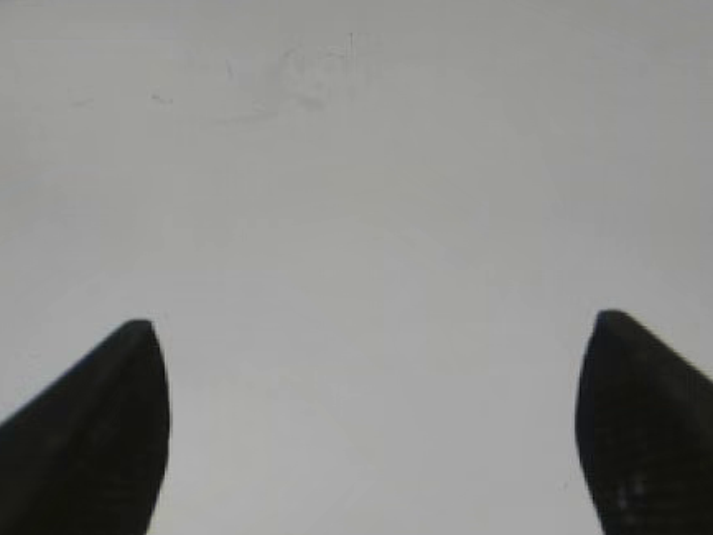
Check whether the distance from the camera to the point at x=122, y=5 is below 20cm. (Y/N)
N
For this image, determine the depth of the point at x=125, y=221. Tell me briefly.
Around 39.8cm.
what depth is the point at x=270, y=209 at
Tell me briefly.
40.3cm or so.
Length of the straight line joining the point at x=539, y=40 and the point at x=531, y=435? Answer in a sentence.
My estimate is 25.1cm.
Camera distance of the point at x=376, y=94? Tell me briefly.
Depth: 44.9cm.
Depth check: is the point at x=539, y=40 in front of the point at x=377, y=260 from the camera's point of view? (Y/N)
N
